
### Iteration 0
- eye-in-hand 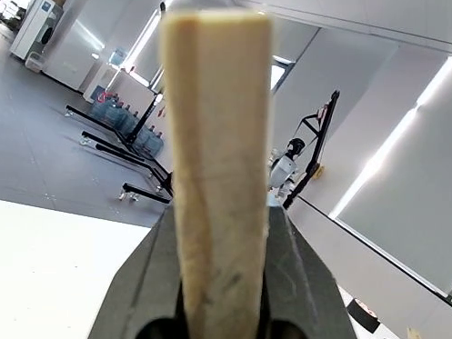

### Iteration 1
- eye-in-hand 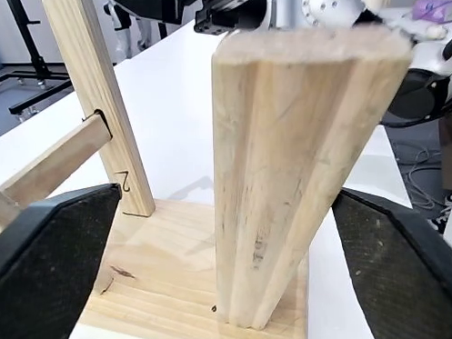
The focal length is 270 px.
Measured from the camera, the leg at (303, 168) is 3.5 inches away.
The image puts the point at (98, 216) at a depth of 3.3 inches.
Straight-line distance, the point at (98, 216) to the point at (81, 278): 0.7 inches.
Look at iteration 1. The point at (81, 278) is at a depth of 3.0 inches.
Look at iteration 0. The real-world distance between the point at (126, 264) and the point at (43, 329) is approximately 12.0 inches.
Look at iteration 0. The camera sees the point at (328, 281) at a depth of 2.4 inches.
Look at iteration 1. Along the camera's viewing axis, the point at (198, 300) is 8.8 inches out.
